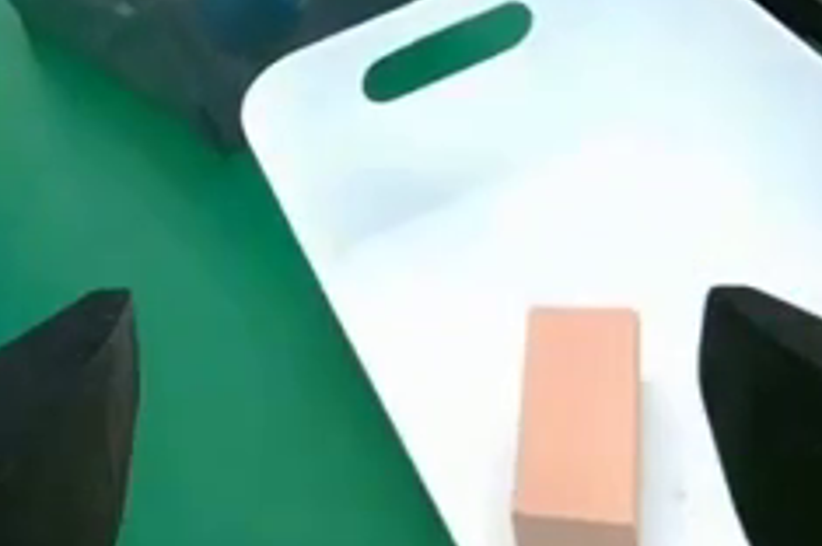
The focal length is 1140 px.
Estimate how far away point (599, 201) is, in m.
0.362
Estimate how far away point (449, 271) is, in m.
0.356
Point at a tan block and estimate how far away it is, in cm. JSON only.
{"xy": [582, 428], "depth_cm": 28.1}
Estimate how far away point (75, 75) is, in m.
0.482
